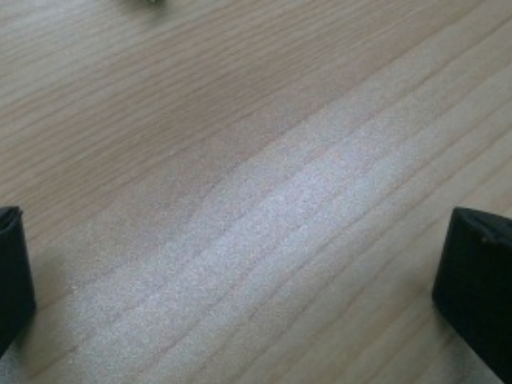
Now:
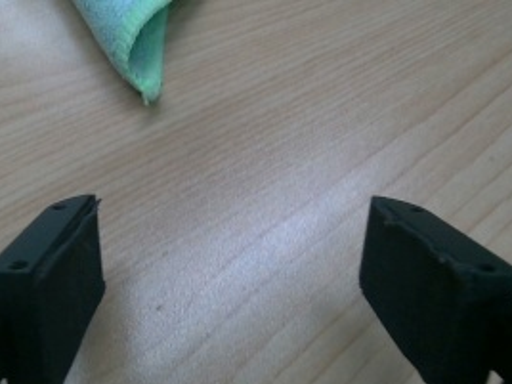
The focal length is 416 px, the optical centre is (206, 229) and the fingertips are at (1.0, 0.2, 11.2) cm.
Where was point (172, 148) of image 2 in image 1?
[181, 49]
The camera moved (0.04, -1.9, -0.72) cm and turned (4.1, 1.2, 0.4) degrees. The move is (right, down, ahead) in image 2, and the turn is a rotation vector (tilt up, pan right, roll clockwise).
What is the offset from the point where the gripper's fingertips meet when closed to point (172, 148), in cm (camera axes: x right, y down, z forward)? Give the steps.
In image 1: (181, 49)
Lens distortion: small
Without the rotation = (181, 49) rotated by (-4.1, -1.2, -0.4) degrees = (172, 83)
Disparity in y = 83 - 148 = -65 px
Pixels from centre = 83 - 229 = -146 px
Depth = (focal length * move down - pixels from centre * move ahead) / disparity = (416 * (-1.9) - (-146) * (-0.72)) / (-65) = (-790.4 - 105.12) / (-65) = -895.52 / (-65) = 13.8 cm
Right of the camera = (x - centre x) * depth / focal length = (172 - 206) * 13.8 / 416 = -1.1 cm
Down from the camera = (y - centre y) * depth / focal length = (148 - 229) * 13.8 / 416 = -2.7 cm
Offset = (right, down, depth) - fingertips = (-1.1, -2.7, 13.8) - (1.0, 0.2, 11.2) = (-2.1, -2.9, 2.6) cm
Would the fingertips close on that exact spot? no
